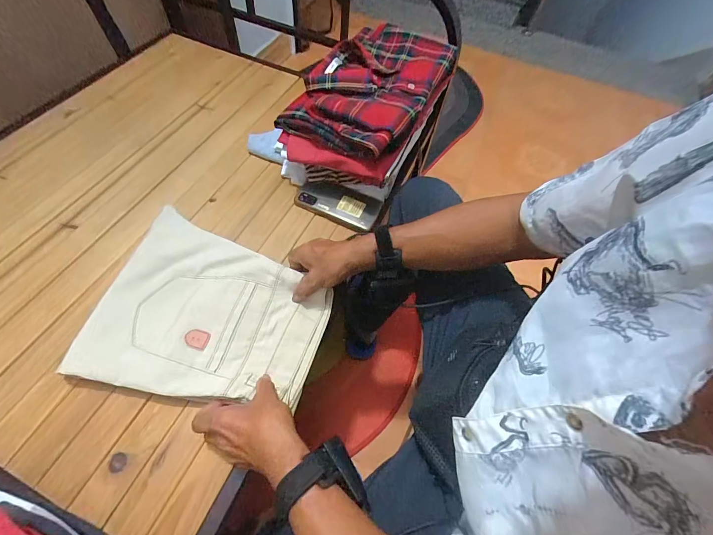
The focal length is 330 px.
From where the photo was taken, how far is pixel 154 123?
839 millimetres

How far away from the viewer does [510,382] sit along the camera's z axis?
0.28 m

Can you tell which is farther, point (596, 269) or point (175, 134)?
point (175, 134)

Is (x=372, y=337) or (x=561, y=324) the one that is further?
(x=372, y=337)

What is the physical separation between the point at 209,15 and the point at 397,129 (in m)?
0.71

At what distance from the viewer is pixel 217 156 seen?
0.73 meters

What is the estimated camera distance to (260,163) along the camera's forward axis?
0.67 meters

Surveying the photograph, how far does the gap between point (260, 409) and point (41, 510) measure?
0.26 metres

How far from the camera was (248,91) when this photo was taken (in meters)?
0.83

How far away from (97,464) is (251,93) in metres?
0.83

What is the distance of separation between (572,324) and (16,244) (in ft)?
2.62

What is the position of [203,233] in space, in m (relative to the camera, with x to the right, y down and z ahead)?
(-0.260, -0.057, 0.549)

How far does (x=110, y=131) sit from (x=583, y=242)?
979 mm

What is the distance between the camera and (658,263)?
20.1 centimetres

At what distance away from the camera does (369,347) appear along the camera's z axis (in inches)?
33.55

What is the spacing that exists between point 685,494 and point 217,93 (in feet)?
3.31

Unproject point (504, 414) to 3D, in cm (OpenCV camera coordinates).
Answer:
(12.5, 12.4, 27.8)

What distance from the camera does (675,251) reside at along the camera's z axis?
192 millimetres

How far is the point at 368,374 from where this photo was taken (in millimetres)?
838

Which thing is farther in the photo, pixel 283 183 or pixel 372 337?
pixel 372 337

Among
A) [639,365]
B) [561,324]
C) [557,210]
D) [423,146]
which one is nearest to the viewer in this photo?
[639,365]

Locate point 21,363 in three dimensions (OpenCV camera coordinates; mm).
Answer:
(-477, 137, 460)

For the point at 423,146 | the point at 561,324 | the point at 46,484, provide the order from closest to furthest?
the point at 561,324
the point at 46,484
the point at 423,146
